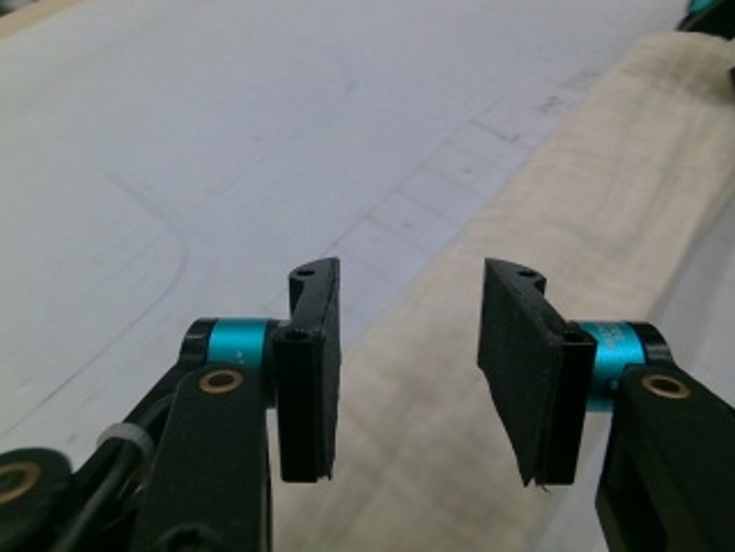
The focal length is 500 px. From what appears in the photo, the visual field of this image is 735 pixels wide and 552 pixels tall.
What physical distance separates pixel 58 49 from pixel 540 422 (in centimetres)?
33.9

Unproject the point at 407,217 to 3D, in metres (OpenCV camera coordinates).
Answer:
(0.017, -0.025, 0.209)

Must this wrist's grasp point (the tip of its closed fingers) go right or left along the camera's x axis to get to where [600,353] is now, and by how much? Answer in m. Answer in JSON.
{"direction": "right", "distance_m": 0.027}

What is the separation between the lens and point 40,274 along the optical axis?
194 millimetres

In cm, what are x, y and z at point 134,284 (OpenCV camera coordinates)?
(-9.0, 0.3, 19.1)

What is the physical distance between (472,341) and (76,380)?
0.14 meters

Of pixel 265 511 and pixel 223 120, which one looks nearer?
pixel 265 511

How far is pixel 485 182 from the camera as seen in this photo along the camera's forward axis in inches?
8.73

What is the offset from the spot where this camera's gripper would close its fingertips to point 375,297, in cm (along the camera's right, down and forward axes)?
(-0.6, 0.2, 7.3)

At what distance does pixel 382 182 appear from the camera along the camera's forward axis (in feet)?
0.72

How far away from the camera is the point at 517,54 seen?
0.925 feet

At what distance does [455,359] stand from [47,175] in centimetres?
20.1

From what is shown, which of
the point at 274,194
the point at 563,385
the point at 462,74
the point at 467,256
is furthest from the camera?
the point at 462,74

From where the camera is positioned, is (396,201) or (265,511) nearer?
(265,511)

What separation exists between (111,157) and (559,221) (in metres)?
0.20

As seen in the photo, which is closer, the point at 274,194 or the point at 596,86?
the point at 274,194

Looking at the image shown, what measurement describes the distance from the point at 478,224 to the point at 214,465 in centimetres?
16.8

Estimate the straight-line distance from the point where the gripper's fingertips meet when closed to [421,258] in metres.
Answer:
0.09

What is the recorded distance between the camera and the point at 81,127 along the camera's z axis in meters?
0.25

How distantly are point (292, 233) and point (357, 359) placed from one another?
0.06 metres

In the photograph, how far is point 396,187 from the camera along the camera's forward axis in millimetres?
220

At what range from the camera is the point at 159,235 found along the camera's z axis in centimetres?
20.4

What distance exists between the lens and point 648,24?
0.977ft

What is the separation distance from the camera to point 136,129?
0.801ft

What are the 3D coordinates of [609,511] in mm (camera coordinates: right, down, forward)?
(34, 33, 70)

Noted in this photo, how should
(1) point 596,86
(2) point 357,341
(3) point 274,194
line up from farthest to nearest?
(1) point 596,86
(3) point 274,194
(2) point 357,341

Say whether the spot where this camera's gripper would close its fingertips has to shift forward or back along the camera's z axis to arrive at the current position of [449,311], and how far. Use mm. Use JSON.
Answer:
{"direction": "forward", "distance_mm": 69}
